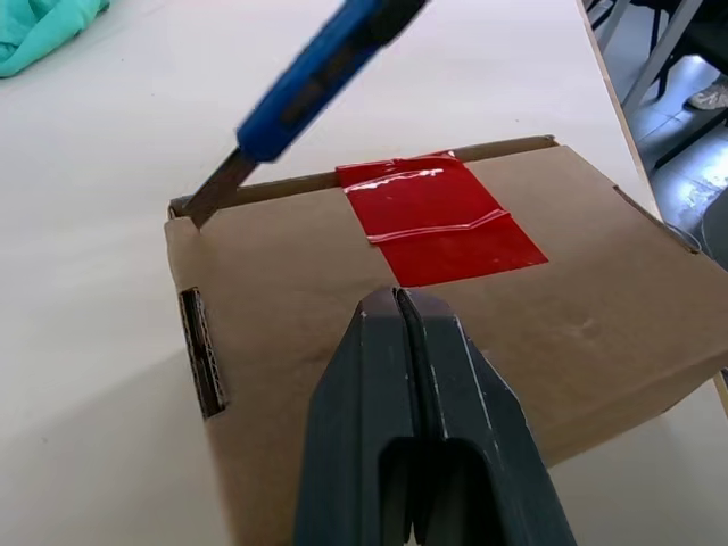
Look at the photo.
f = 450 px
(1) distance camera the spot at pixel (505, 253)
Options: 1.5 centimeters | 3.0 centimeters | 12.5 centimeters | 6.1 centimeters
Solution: 12.5 centimeters
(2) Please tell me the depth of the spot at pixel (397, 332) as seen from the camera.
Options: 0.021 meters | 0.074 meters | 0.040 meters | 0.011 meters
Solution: 0.074 meters
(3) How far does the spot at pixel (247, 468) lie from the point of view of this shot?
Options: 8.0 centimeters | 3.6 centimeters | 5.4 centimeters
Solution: 8.0 centimeters
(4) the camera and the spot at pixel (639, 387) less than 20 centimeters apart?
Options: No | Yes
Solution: Yes
